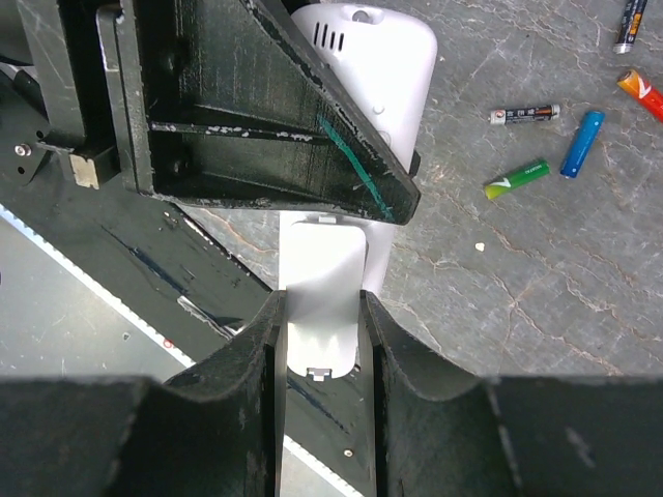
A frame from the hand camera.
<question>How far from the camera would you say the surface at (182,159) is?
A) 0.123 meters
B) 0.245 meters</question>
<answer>A</answer>
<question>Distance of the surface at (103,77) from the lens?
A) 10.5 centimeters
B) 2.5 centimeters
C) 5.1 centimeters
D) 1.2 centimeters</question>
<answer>A</answer>
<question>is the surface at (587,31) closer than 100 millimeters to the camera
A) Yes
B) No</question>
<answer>B</answer>
